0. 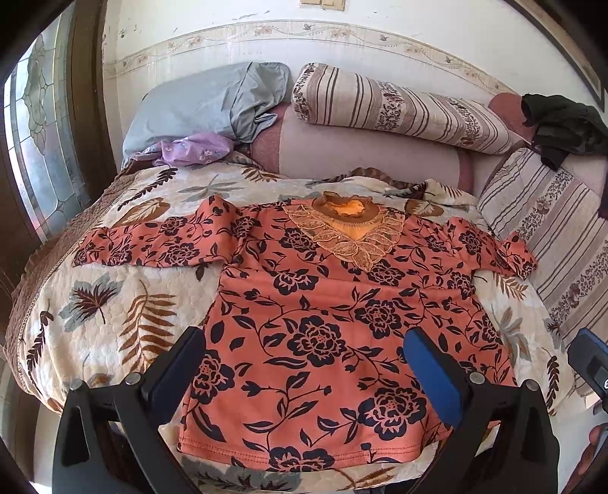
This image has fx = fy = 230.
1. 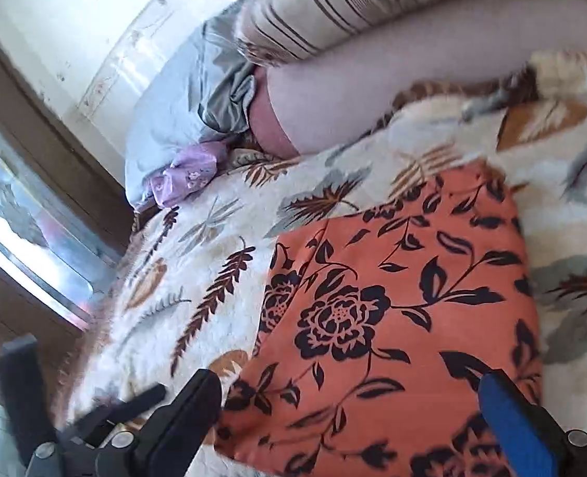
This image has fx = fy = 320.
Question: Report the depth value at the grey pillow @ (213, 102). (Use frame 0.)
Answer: 60.8 cm

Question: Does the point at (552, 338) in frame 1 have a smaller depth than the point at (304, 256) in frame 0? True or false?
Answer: true

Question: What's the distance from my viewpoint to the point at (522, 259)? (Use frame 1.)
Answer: 18.7 cm

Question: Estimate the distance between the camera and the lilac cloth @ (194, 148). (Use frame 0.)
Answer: 57.2 cm

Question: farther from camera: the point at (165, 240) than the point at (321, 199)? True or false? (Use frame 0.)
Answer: false

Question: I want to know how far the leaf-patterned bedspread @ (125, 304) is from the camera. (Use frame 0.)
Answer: 29.1 cm

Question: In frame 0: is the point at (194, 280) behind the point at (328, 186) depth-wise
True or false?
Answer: false

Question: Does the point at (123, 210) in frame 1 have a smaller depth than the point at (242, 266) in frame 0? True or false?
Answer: false

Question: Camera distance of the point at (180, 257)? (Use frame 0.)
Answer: 37.0 cm

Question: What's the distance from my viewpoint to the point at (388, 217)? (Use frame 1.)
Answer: 27.6 cm

